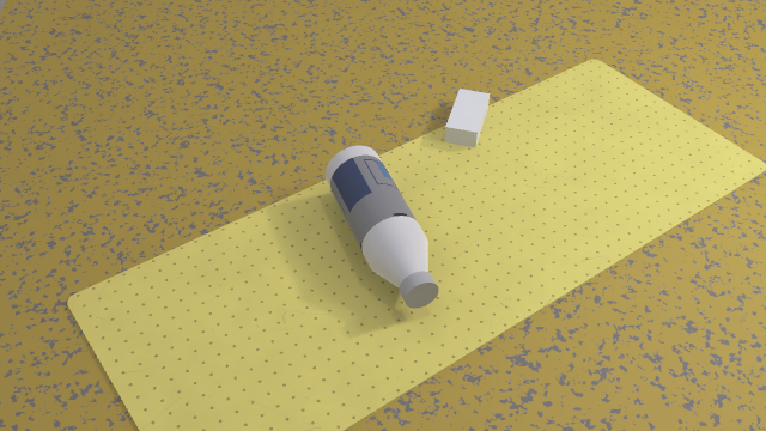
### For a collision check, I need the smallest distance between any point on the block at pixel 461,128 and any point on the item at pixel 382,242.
Roughly 94 mm

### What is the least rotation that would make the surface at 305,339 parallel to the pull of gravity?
Roughly 90°

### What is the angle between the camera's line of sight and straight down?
Roughly 46°

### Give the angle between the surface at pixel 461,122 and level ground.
Roughly 1°

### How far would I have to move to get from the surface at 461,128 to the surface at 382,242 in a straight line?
Roughly 208 mm

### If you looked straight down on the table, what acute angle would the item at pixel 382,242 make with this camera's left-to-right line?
Roughly 69°

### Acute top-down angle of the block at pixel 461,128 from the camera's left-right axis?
Roughly 74°

